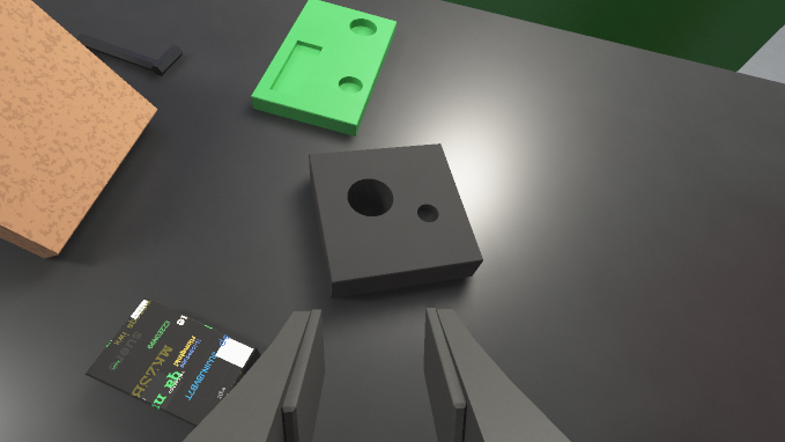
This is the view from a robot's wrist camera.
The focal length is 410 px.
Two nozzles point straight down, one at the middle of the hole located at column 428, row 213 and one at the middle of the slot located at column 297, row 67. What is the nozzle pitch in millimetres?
151 millimeters.
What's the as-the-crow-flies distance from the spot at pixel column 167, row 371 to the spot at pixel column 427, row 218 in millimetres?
154 millimeters.
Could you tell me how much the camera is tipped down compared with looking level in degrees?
56°.
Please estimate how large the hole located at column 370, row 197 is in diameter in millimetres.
27 millimeters.
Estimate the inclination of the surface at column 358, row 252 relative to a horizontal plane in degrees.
0°.
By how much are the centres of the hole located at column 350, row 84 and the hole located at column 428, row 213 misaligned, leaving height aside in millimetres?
122 millimeters.
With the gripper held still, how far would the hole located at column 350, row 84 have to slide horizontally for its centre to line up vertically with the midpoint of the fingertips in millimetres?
219 millimeters.
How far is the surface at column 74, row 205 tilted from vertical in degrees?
38°.
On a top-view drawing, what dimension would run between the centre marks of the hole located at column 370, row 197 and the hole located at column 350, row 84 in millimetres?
105 millimeters.
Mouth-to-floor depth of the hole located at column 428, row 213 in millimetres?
7 millimeters.
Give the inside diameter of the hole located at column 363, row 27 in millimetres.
22 millimeters.
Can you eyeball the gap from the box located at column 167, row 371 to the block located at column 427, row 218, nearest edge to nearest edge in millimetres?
46 millimeters.
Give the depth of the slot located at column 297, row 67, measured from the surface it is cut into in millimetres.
3 millimeters.
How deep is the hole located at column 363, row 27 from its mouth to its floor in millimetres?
6 millimeters.
